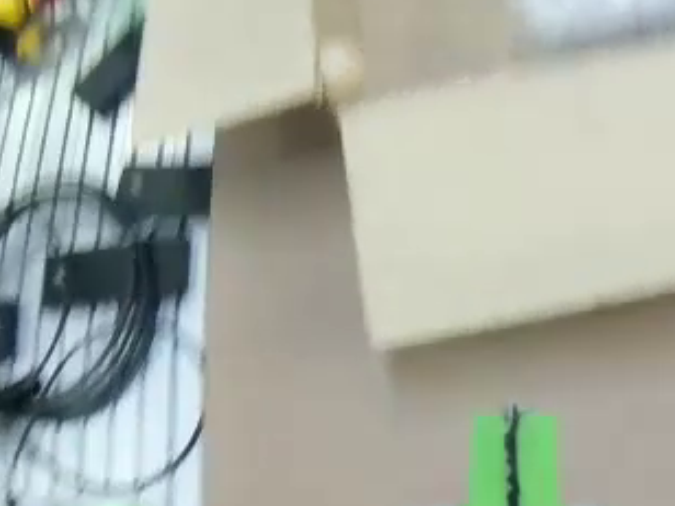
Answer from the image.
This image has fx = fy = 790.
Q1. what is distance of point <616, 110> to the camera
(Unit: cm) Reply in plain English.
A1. The estimated depth of point <616, 110> from the camera is 37.5 cm.

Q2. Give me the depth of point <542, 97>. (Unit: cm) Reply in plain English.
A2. From the viewpoint of this photo, point <542, 97> is 39.0 cm away.

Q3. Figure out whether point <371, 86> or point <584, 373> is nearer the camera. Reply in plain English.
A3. Looking at point <584, 373> and point <371, 86>, what sits nearer the lens is point <584, 373>.

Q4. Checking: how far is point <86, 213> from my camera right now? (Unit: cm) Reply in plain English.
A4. Point <86, 213> is at a depth of 75.1 cm.

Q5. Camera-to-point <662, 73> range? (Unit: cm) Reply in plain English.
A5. From the lens, point <662, 73> is about 37.7 cm away.

